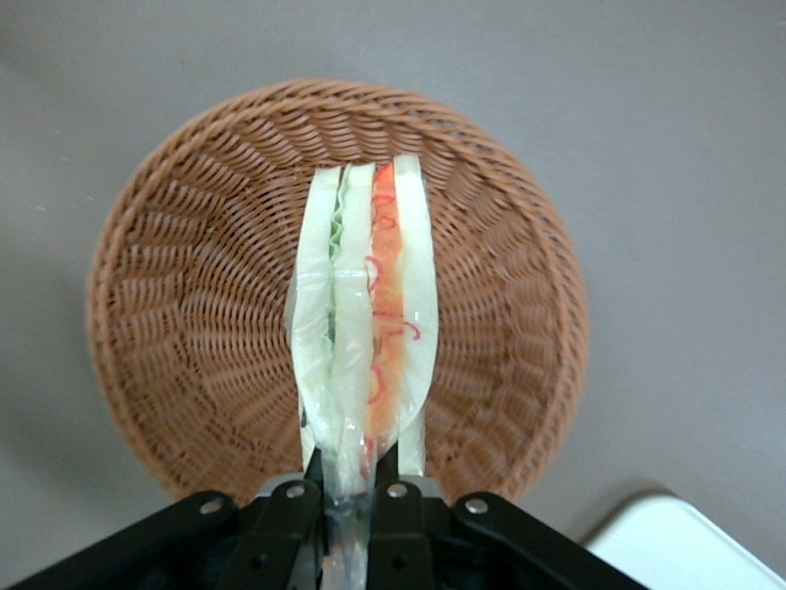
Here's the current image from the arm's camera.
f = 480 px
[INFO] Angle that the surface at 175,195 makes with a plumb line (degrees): 32
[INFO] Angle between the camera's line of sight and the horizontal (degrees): 79
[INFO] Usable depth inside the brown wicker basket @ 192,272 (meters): 0.046
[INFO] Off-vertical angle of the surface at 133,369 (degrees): 31
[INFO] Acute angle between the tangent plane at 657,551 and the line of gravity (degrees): 89
